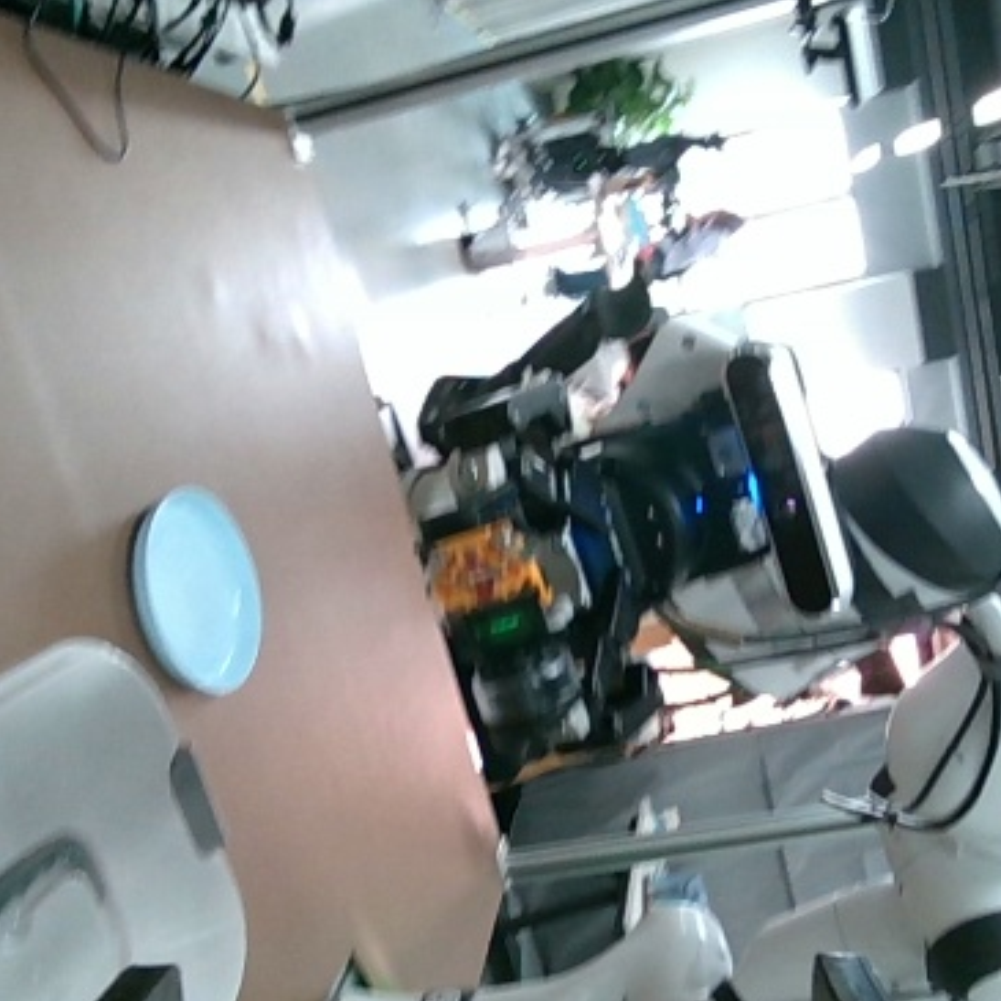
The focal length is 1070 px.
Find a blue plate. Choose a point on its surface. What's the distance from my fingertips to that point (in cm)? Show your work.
Where the fingertips would meet: at (506, 981), depth ~ 16.4 cm
Blue plate: at (196, 582), depth ~ 93.0 cm
Forward = object depth - fingertip depth = 93.0 - 16.4 = 76.6 cm
Right of the fingertips ~ -32.0 cm
Down from the fingertips ~ -6.0 cm
Distance = sqrt(forward**2 + right**2 + down**2) = sqrt(76.6**2 + (-32.0)**2 + (-6.0)**2) = 83.2 cm
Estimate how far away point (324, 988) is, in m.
1.043
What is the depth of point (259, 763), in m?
1.014
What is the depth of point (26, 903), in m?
0.457
